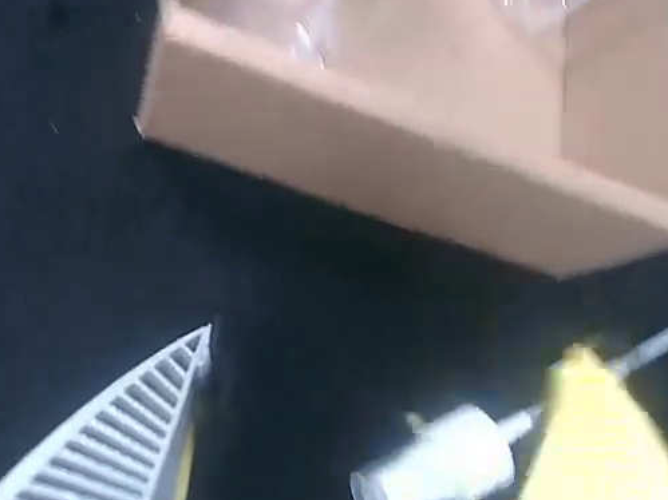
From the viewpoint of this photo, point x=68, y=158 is 17 cm away.
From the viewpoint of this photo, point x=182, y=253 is 17 cm away.
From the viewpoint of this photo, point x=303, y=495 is 17 cm away.
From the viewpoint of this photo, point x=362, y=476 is 17 cm away.
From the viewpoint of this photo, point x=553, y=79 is 26 cm away.
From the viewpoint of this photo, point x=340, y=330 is 18 cm away.
